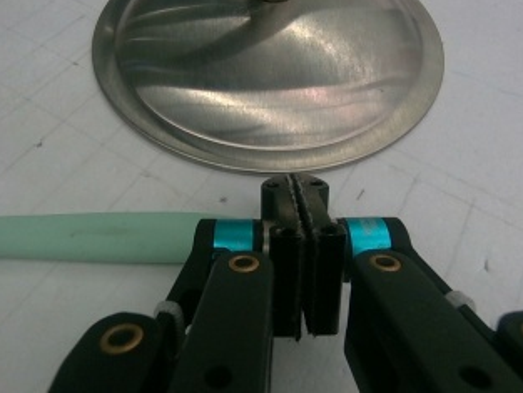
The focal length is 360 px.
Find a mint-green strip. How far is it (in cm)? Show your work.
Location: (92, 238)
Endpoints: (57, 214), (57, 260)
Span in pixels = 260 − 214 = 46 px
True span ≈ 1.5 cm
Depth = focal length × true span / span in pixels = 360 × 1.5 / 46 = 11.7 cm
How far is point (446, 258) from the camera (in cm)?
11.0
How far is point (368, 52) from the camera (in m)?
0.144
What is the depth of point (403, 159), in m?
0.128
